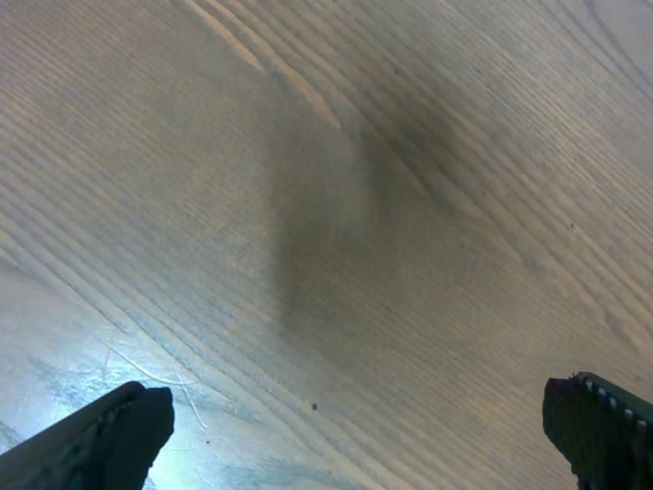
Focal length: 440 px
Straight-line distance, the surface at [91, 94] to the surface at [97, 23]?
Looks like 0.046 m.
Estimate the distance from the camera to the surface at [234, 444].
The camera is 0.259 m from the surface at [234, 444].
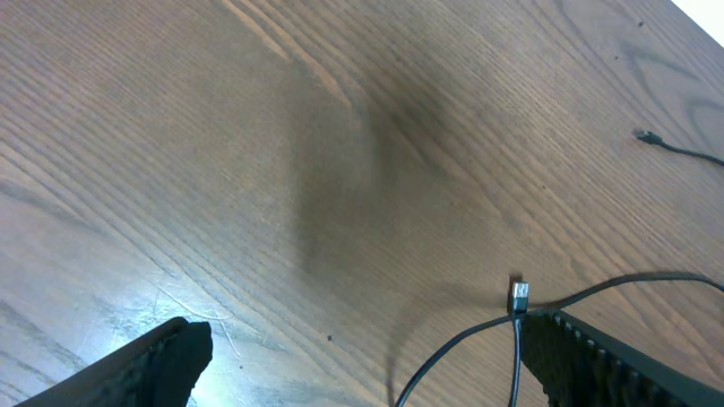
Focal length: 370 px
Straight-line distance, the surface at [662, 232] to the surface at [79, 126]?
Looks like 0.511 m.
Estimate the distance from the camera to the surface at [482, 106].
The camera is 0.330 m from the surface at [482, 106].
